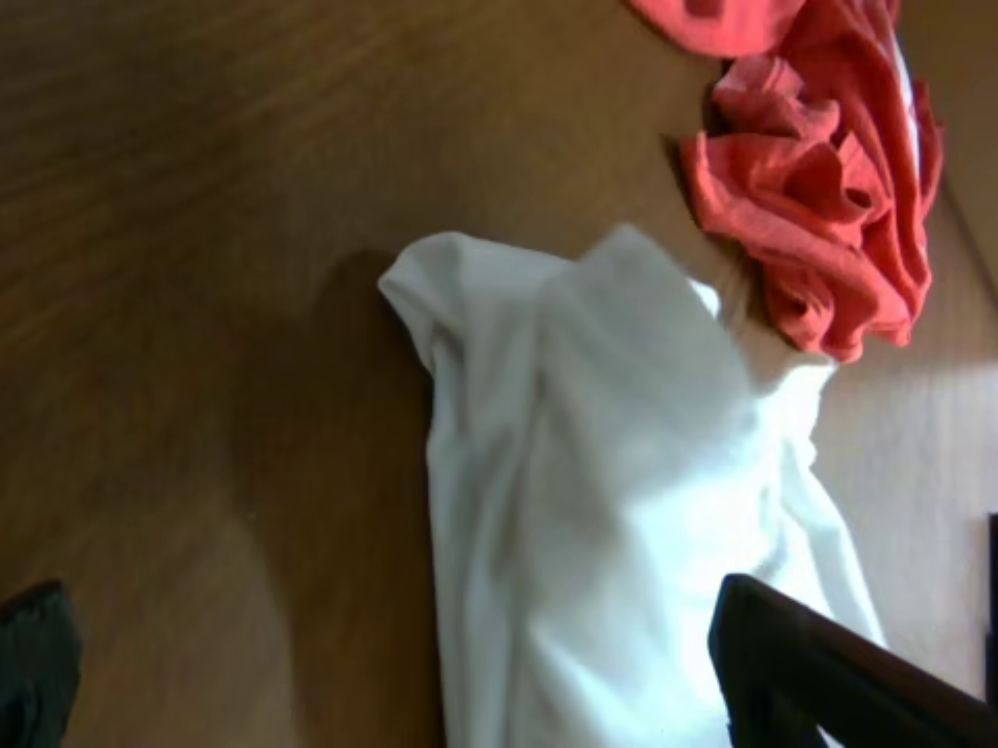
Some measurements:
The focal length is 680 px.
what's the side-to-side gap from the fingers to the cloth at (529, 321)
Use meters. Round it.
0.03 right

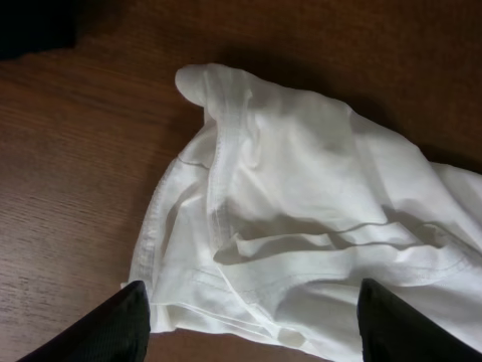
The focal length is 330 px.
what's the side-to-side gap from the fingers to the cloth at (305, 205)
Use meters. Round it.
0.03 right

